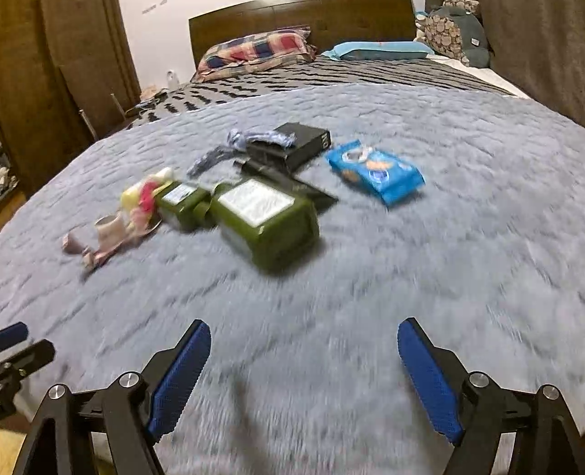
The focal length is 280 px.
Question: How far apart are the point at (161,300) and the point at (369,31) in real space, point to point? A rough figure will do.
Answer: 1.93 m.

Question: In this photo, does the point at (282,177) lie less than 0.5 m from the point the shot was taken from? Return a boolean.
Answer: True

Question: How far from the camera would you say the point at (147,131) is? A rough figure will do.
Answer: 0.62 m.

